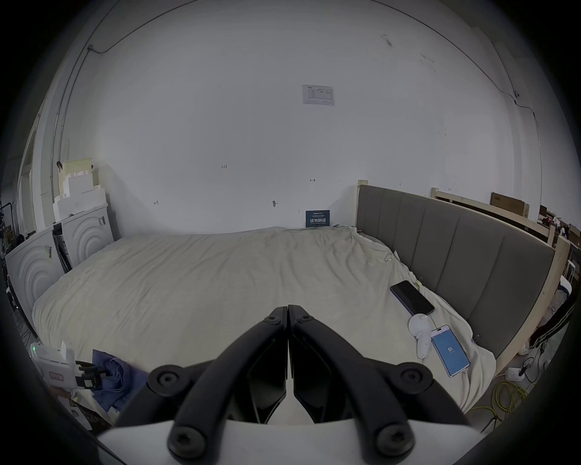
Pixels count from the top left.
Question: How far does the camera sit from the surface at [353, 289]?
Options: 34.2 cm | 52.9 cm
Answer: 52.9 cm

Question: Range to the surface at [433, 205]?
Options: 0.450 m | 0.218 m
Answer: 0.450 m

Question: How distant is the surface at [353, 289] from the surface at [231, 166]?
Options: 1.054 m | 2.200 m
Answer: 1.054 m

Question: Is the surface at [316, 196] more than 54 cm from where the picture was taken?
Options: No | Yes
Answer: Yes

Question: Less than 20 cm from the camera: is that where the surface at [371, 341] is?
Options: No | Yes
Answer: No

